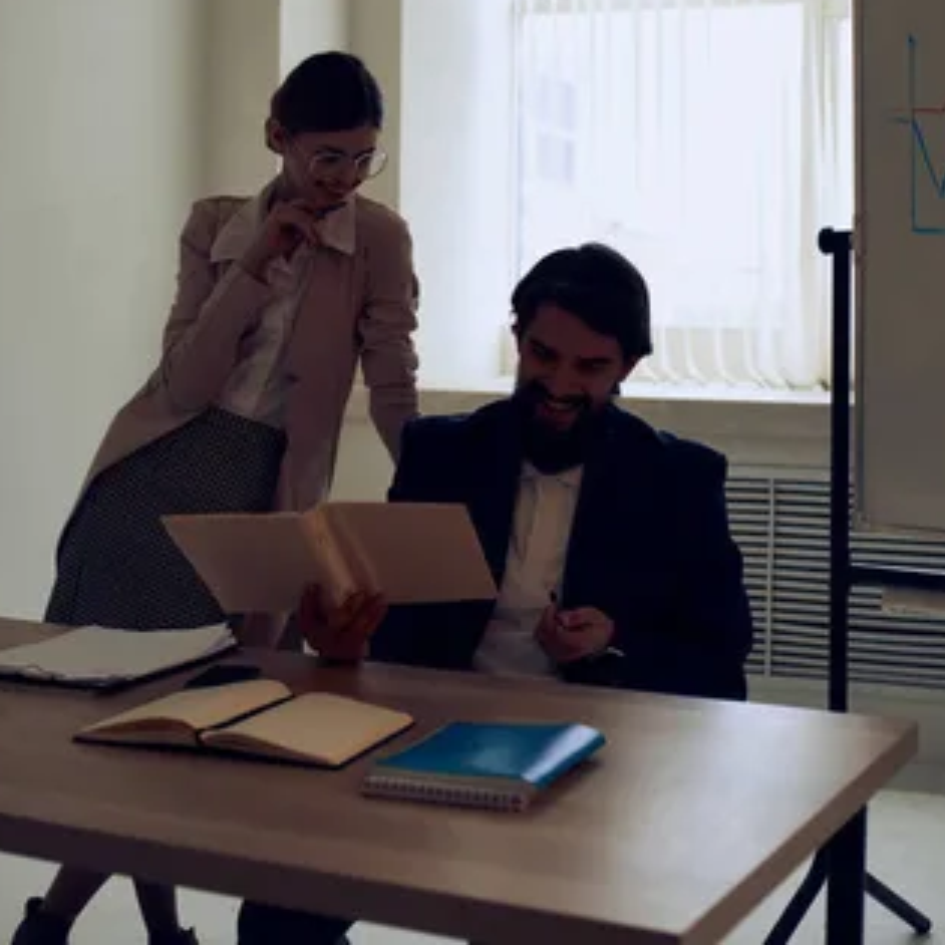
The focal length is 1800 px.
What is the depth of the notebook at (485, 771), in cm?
151.3
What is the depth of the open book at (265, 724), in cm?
168.1
